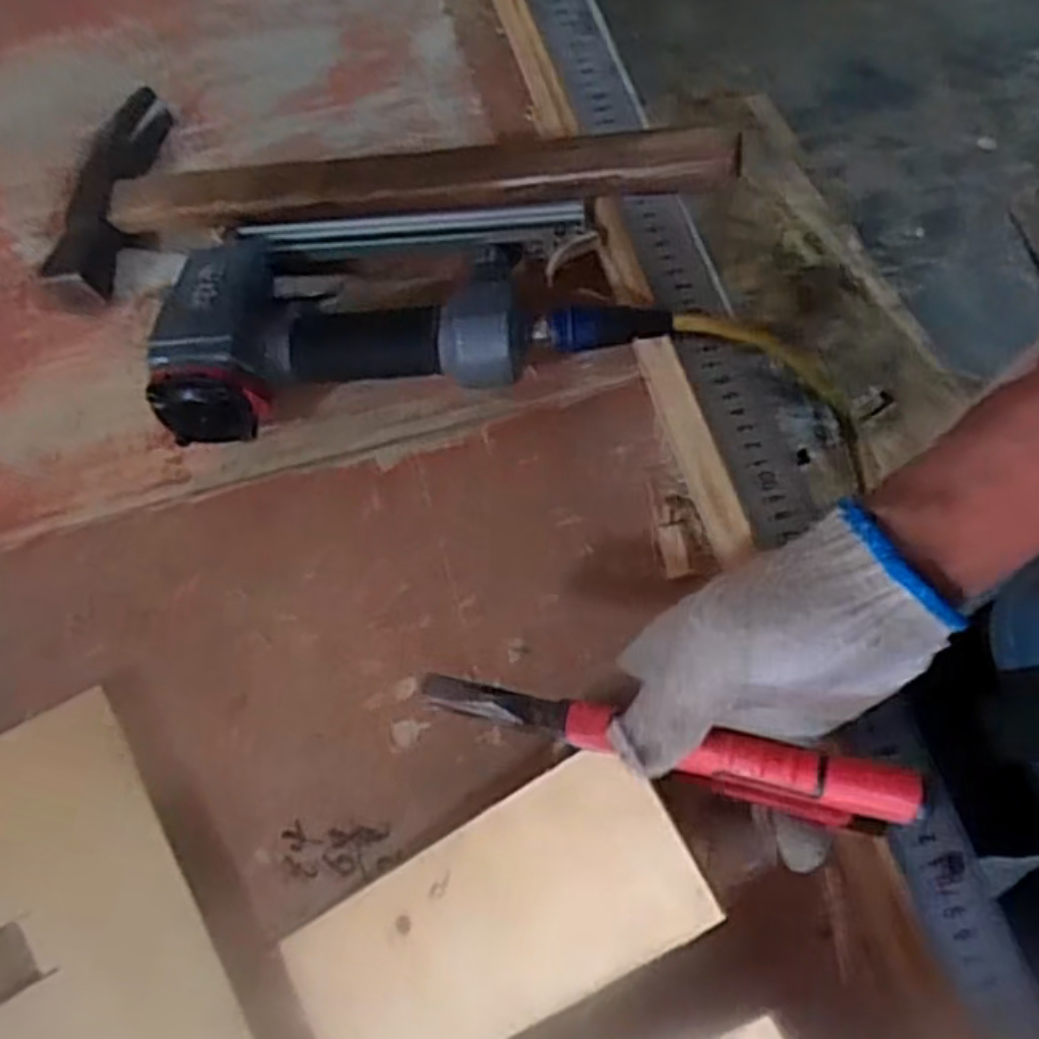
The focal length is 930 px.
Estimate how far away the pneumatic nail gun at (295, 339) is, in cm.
51.6
